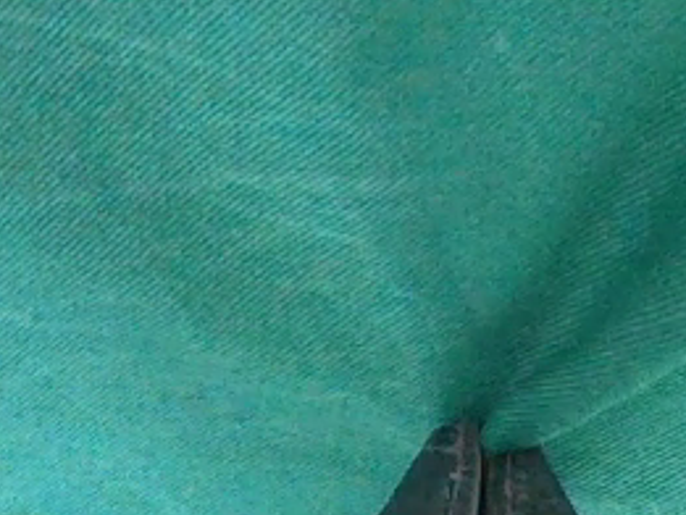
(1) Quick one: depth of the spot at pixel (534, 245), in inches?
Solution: approximately 5.0 inches
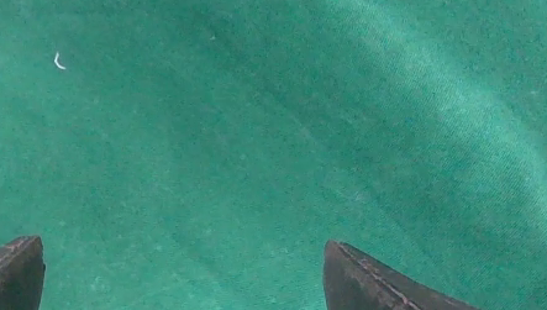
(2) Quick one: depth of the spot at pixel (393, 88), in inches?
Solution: approximately 7.4 inches
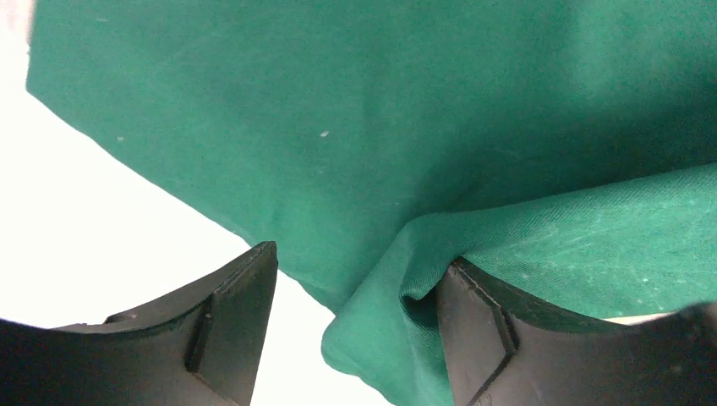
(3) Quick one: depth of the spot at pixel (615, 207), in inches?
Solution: approximately 4.9 inches
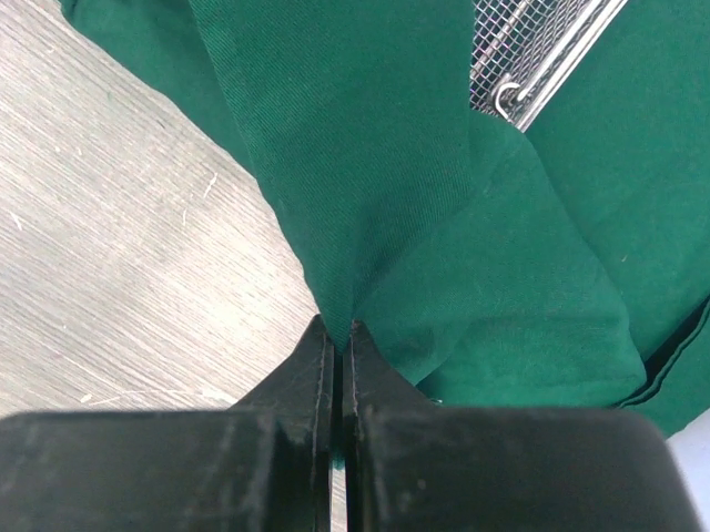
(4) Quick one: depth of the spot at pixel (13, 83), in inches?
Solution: approximately 10.0 inches
